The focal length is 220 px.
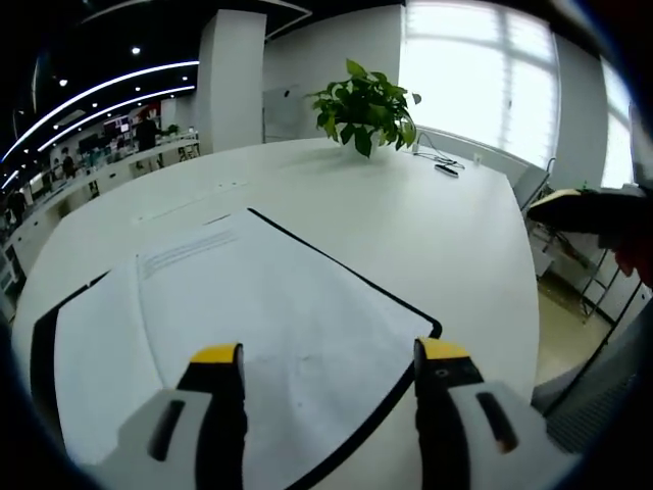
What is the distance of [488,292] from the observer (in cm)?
19.4

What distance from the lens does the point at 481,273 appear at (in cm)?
22.2

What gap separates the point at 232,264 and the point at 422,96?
2383 mm

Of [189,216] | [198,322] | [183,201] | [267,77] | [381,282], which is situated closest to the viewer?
[198,322]

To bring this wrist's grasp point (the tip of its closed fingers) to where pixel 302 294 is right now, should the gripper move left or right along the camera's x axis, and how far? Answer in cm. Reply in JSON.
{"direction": "left", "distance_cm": 2.5}

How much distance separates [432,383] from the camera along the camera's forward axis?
0.216ft

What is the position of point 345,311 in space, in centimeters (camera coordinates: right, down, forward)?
(1.3, 5.2, 15.9)

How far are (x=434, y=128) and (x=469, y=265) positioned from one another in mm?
2152

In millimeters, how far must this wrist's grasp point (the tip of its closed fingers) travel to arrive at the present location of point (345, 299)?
57

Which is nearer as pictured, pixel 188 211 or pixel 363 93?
pixel 188 211

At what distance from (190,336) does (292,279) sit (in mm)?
103

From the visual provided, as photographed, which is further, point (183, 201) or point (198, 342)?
point (183, 201)

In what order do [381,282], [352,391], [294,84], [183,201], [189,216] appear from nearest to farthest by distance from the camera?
[352,391] < [381,282] < [189,216] < [183,201] < [294,84]

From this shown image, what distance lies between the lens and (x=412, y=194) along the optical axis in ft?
1.43

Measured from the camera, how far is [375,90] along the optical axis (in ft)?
1.84

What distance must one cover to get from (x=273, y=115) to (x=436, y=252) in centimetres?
348.5

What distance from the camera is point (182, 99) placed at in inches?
161.71

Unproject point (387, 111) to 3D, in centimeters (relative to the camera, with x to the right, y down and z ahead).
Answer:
(17.1, -39.0, 52.6)

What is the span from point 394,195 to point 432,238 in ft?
0.53

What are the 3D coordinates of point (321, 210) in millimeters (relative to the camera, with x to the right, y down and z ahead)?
(-11, -54, 335)

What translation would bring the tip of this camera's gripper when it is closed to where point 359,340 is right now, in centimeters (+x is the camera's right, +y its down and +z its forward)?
(1.8, 0.7, 2.1)

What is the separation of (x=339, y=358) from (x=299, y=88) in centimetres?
330.1

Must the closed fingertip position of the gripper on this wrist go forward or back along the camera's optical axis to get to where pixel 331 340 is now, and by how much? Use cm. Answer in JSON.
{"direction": "forward", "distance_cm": 2.2}

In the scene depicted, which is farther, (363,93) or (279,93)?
(279,93)

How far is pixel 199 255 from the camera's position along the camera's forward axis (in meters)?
0.21

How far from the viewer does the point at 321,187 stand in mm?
429

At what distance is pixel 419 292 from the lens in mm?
196
